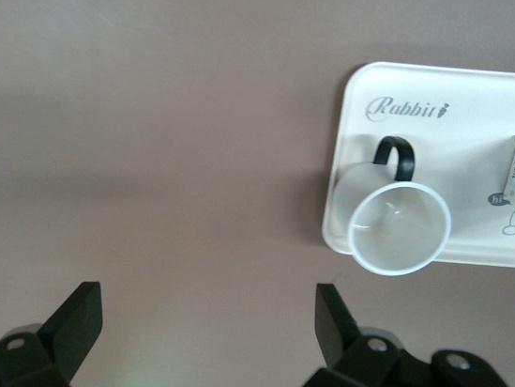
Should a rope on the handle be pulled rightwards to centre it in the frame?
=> no
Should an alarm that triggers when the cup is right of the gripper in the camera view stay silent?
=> no
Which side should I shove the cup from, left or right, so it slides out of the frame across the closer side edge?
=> left
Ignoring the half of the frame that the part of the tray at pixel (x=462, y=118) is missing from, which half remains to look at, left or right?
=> right
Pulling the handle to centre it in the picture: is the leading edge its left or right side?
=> left
